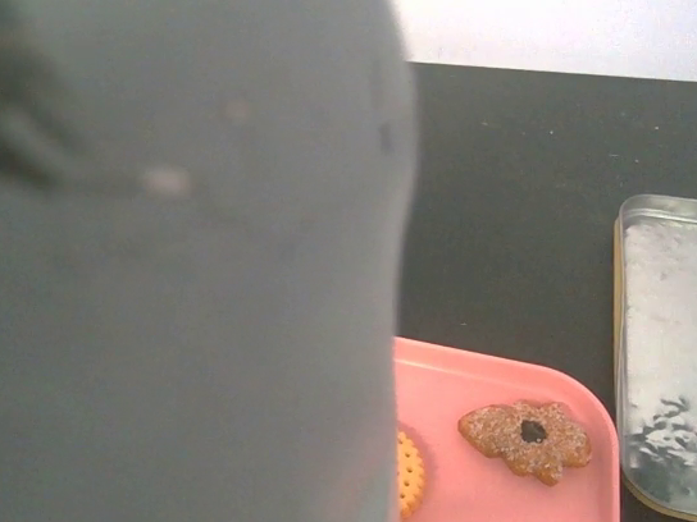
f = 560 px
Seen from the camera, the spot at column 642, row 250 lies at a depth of 33.1 centimetres.
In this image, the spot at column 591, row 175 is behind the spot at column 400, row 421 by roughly 11.1 centimetres.
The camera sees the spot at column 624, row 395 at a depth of 27.2 centimetres.
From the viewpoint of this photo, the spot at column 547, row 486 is 24.6 centimetres away.
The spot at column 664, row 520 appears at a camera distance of 23.8 centimetres.
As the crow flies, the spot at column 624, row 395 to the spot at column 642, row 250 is 9.9 centimetres.
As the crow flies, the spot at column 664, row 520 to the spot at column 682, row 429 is 4.3 centimetres.
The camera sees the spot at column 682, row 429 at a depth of 26.0 centimetres.
